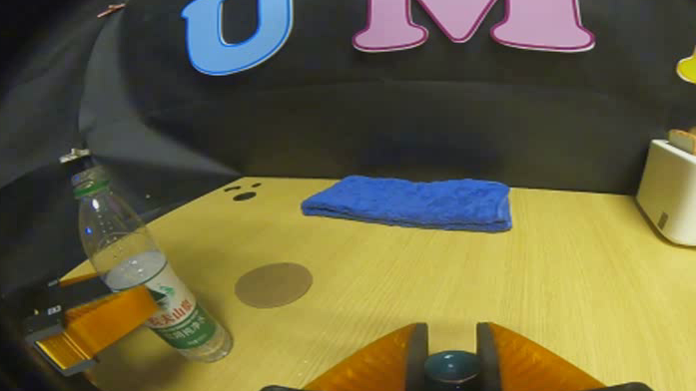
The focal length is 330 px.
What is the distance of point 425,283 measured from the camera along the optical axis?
34.3 centimetres

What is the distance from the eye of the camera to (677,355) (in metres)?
0.130

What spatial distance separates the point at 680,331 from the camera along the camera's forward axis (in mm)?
151

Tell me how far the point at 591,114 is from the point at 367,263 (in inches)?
18.31

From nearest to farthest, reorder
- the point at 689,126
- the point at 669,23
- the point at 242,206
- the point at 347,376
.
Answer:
the point at 347,376 < the point at 669,23 < the point at 689,126 < the point at 242,206

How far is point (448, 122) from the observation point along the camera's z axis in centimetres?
53.8

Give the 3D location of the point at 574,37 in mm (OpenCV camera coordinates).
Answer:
(323, -297, 347)

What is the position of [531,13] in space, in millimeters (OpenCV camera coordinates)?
(250, -332, 358)

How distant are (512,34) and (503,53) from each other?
41mm

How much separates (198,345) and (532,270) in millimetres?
381

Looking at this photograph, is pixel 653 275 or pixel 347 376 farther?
pixel 653 275

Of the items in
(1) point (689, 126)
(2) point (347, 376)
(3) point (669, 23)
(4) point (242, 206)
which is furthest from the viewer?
(4) point (242, 206)

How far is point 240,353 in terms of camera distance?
10.93 inches

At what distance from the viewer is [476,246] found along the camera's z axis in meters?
0.401

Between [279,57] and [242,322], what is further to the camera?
[279,57]

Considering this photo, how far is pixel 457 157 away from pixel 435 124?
0.279 ft

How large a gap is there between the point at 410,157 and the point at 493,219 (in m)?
0.240

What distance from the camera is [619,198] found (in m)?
0.452

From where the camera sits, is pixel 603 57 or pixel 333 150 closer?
pixel 603 57

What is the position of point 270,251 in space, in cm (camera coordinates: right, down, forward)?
(-12.3, 9.4, 47.5)

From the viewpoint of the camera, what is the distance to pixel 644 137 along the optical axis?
0.380m

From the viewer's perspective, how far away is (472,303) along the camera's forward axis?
0.962 feet
